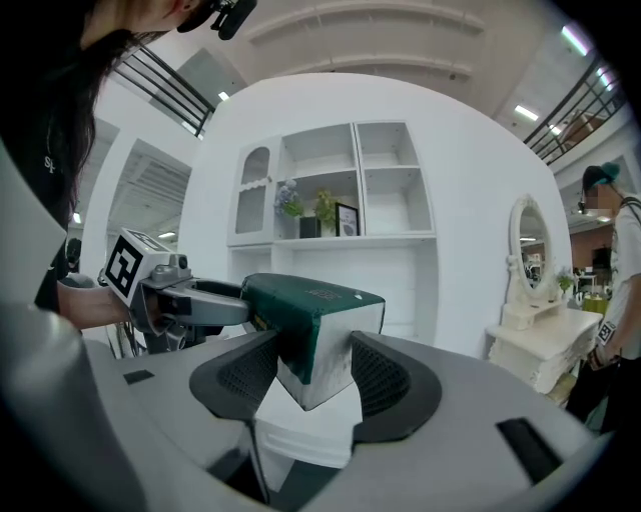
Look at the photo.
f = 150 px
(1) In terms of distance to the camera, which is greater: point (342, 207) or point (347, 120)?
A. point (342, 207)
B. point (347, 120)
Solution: B. point (347, 120)
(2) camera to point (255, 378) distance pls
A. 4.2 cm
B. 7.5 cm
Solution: B. 7.5 cm
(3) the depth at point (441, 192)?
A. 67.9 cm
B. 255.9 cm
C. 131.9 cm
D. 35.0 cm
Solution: A. 67.9 cm
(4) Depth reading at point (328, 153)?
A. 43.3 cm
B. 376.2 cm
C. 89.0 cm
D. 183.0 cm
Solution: C. 89.0 cm
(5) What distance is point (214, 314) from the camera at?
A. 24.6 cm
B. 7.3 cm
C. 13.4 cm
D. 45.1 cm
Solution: C. 13.4 cm
